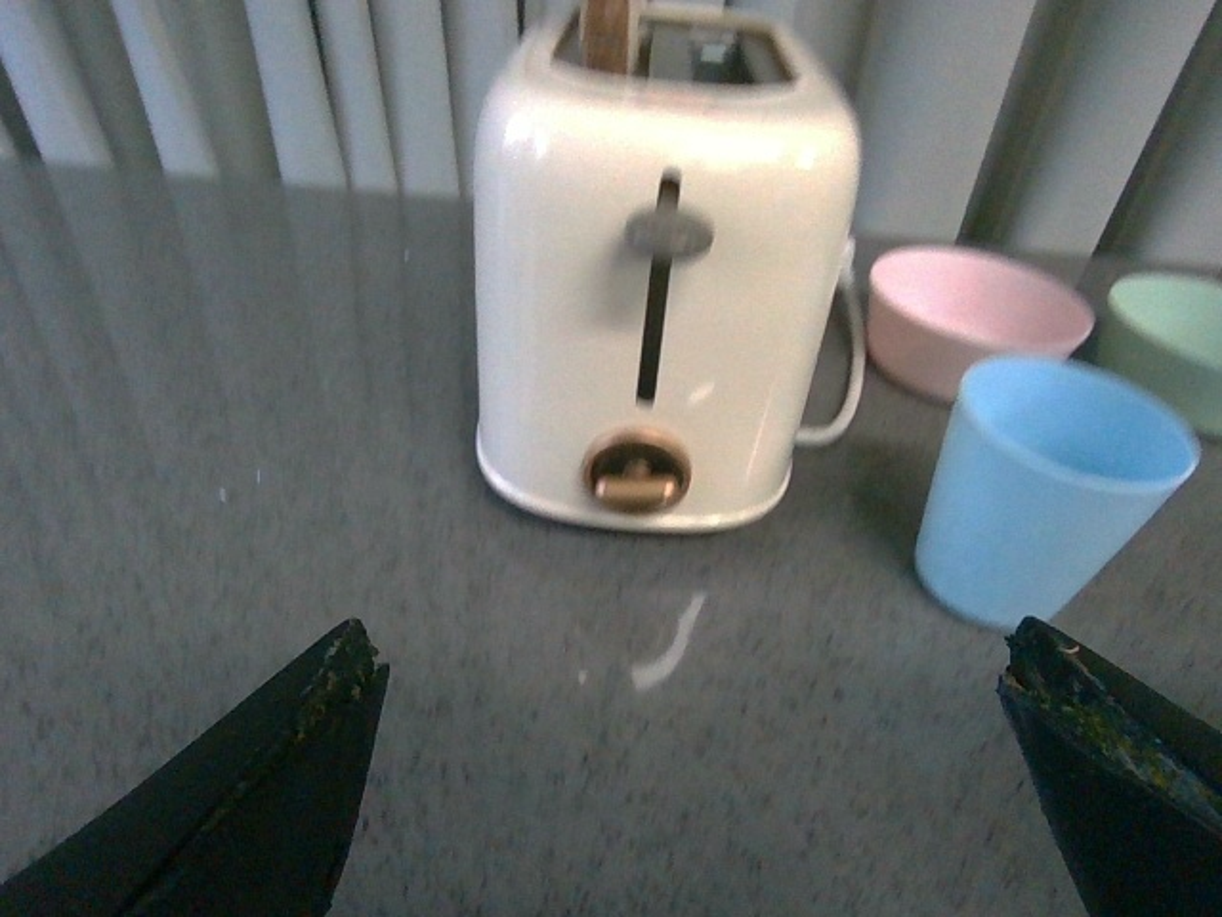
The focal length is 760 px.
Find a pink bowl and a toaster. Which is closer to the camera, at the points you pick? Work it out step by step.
Pink bowl: pixel (951, 306), depth ~ 46.8 cm
Toaster: pixel (663, 209), depth ~ 21.4 cm
Compare the depths: 21.4 < 46.8
Closer to the camera: toaster
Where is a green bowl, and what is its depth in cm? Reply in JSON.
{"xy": [1173, 352], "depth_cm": 38.2}
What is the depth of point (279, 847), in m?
0.076
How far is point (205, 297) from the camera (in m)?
0.443
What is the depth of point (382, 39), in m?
0.525
